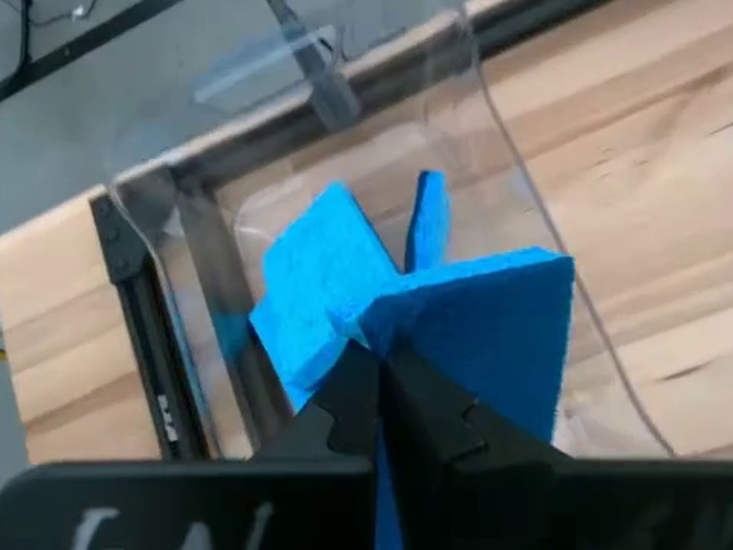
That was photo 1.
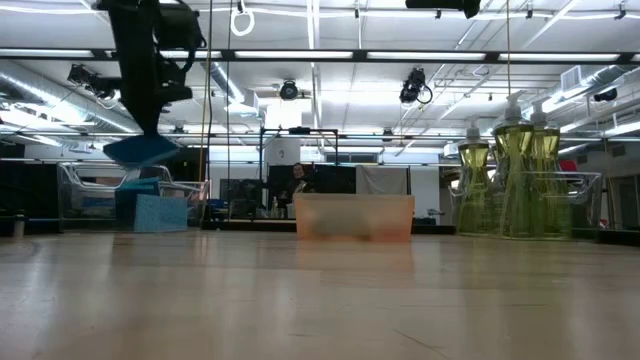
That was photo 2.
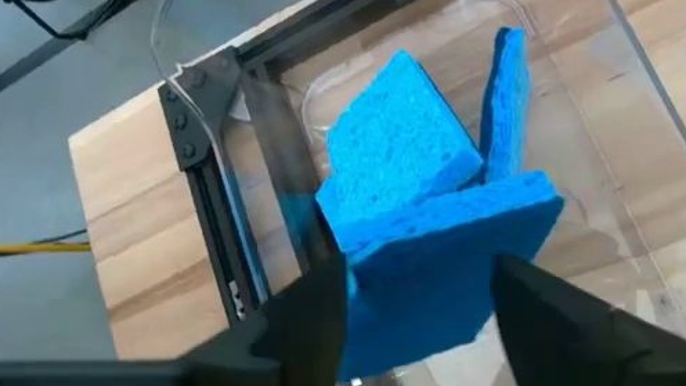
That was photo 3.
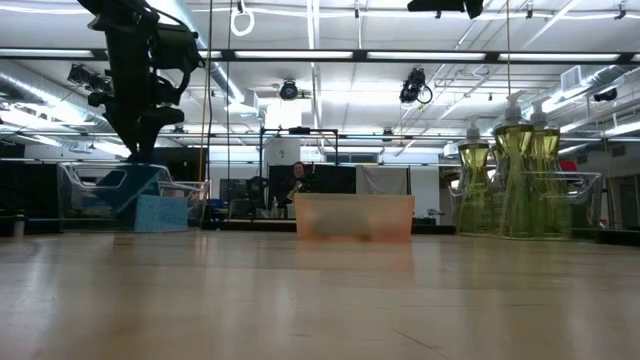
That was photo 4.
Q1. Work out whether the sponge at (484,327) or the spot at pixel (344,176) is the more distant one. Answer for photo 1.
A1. the spot at pixel (344,176)

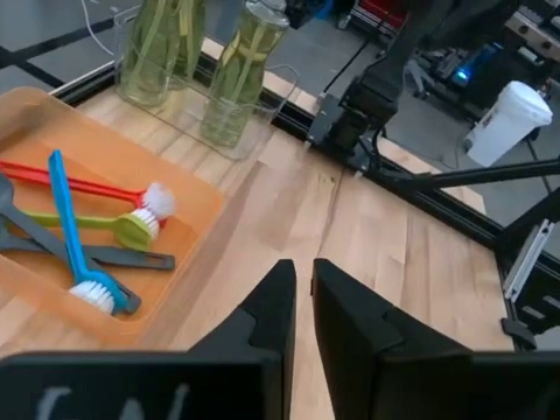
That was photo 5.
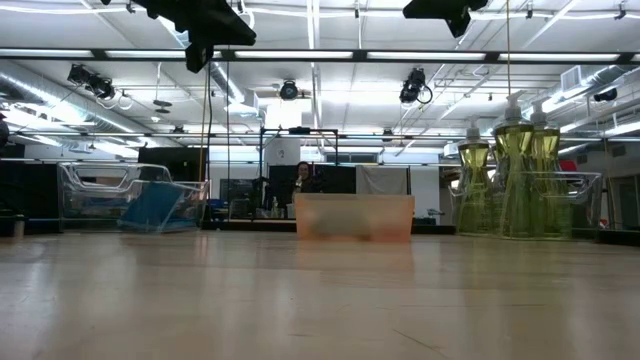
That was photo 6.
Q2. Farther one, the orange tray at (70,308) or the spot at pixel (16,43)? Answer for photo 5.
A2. I think the spot at pixel (16,43).

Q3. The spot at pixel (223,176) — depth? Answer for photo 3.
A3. About 280 mm.

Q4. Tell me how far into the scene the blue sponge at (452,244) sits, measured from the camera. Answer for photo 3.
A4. Somewhere near 109 mm.

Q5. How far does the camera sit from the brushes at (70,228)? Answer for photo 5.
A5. Estimated at 354 mm.

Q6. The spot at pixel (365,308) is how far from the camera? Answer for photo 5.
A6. Somewhere near 74 mm.

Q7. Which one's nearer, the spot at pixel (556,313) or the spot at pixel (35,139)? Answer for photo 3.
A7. Going with the spot at pixel (556,313).

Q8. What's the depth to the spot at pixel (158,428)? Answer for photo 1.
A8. Approximately 286 mm.

